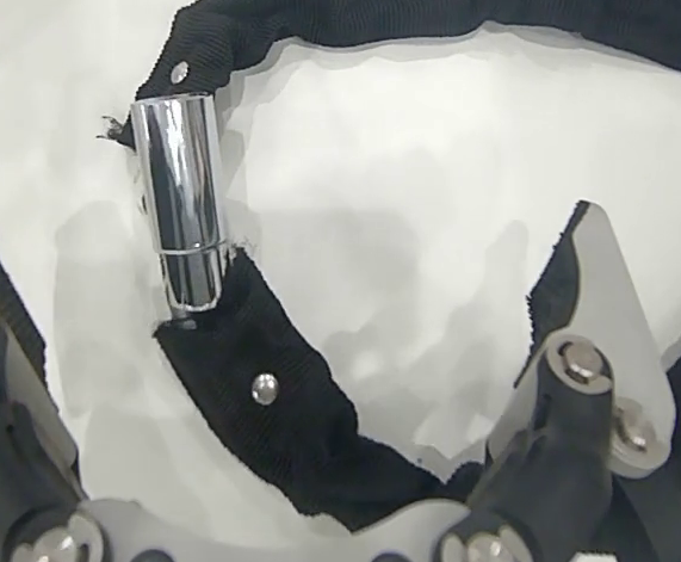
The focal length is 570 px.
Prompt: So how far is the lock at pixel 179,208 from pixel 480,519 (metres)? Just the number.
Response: 0.084

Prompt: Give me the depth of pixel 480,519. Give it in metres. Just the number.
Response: 0.068

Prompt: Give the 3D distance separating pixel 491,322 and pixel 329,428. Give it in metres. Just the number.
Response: 0.054

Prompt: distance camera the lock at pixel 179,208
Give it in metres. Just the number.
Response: 0.122

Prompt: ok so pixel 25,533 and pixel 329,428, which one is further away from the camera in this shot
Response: pixel 329,428

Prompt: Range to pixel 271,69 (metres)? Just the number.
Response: 0.165

